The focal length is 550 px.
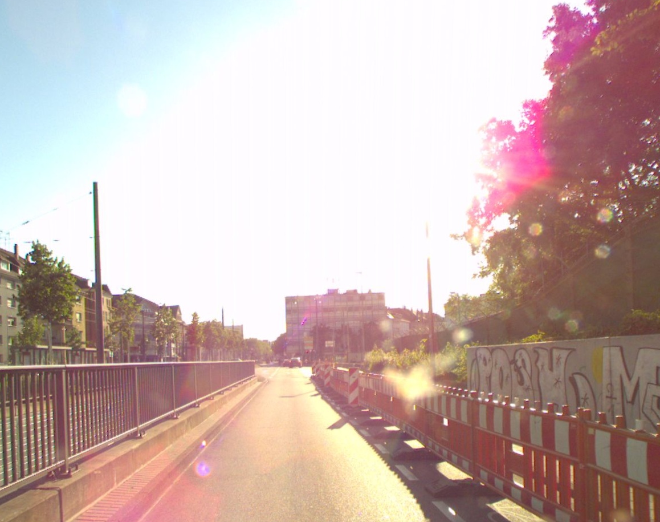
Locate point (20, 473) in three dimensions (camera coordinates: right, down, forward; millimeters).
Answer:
(-2367, 1585, 3813)

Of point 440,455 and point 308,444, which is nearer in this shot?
point 440,455

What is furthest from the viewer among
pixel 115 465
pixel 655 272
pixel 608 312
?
pixel 608 312

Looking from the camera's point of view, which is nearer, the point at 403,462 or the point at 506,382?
the point at 403,462

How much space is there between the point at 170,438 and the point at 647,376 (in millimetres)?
6857

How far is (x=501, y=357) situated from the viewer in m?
12.7

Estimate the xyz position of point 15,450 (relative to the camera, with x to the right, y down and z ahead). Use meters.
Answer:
(-2.42, 1.42, 3.86)

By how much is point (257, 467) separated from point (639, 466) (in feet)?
16.7

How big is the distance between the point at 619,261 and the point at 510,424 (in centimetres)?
769

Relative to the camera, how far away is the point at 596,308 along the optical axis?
12574 millimetres

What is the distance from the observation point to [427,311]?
18707 millimetres

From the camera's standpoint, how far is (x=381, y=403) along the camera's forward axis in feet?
41.5

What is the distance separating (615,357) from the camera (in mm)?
8471

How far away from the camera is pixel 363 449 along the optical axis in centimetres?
882

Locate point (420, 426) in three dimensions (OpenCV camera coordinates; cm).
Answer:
(141, 260, 864)

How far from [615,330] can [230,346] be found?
72.0 meters

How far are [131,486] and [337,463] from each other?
10.2ft

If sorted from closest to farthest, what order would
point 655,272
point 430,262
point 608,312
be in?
1. point 655,272
2. point 608,312
3. point 430,262

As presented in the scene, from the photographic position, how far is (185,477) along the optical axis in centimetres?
669

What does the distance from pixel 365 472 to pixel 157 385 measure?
3.63 m

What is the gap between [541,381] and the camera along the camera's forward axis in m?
10.7

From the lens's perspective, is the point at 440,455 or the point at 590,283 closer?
the point at 440,455

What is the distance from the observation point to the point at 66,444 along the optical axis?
4732 mm
